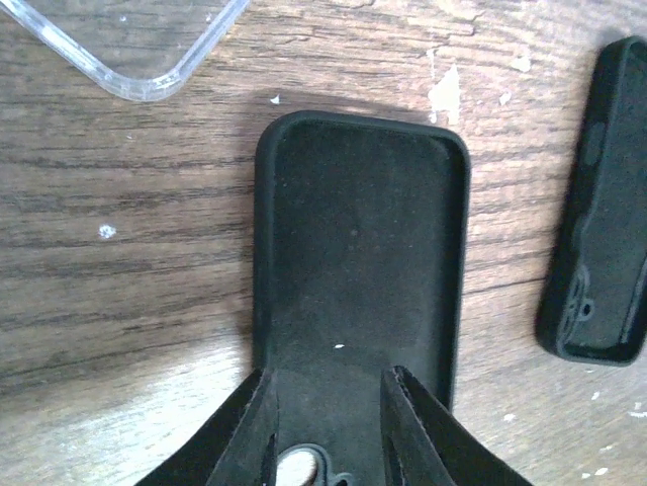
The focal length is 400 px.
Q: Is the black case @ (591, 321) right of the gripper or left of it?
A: Right.
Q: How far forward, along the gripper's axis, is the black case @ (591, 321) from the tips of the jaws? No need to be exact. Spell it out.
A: Ninety-one millimetres.
